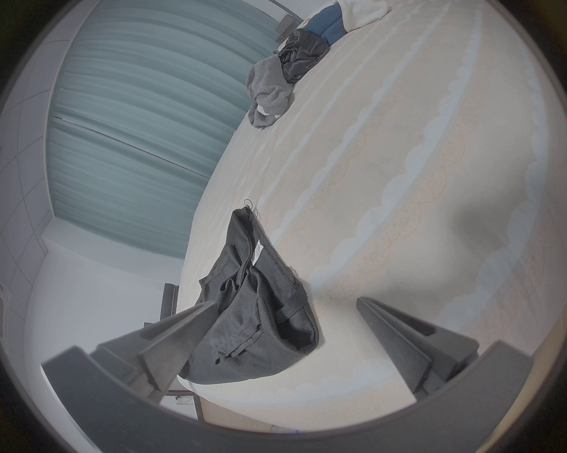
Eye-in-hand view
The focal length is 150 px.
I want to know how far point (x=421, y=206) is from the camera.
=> 7.1 centimeters
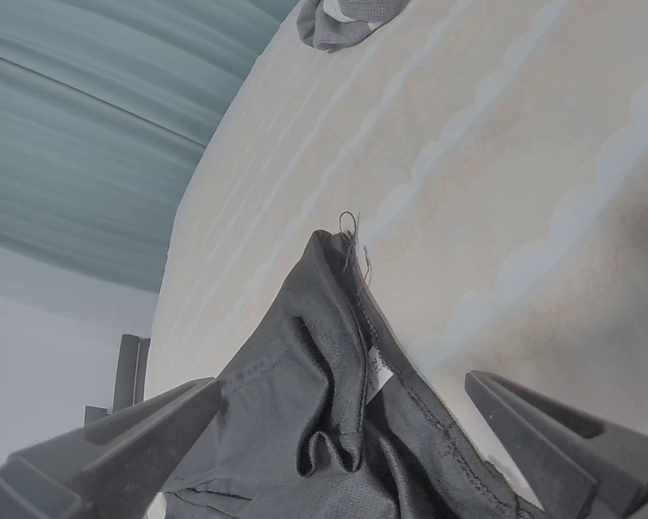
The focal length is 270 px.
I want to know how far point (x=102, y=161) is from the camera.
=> 132.9 centimeters
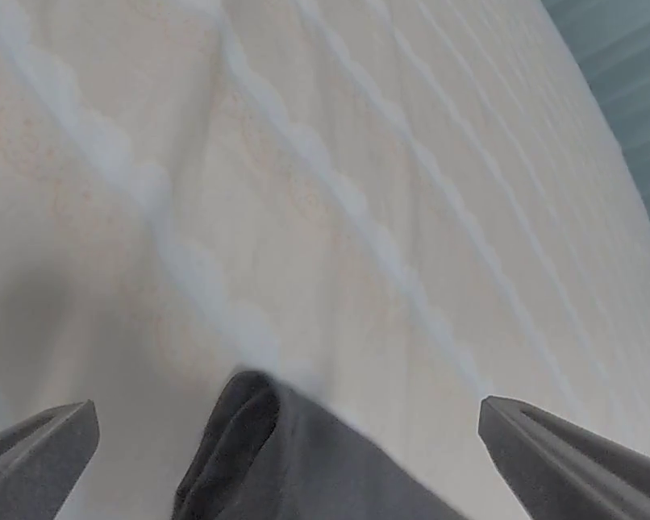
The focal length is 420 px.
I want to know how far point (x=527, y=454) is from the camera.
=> 7.6 centimeters
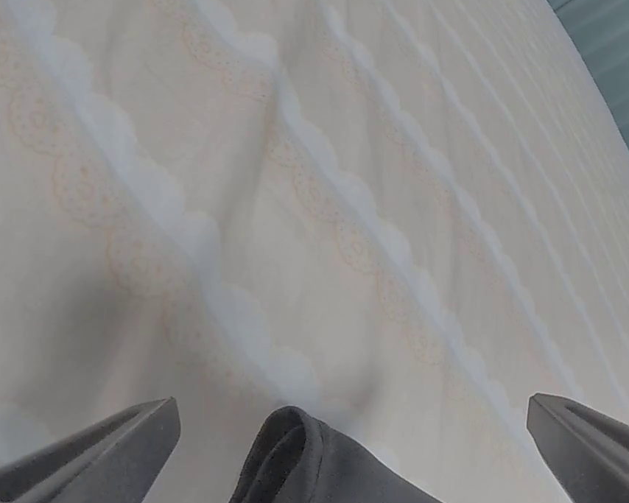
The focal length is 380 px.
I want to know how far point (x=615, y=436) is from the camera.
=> 6.0 centimeters
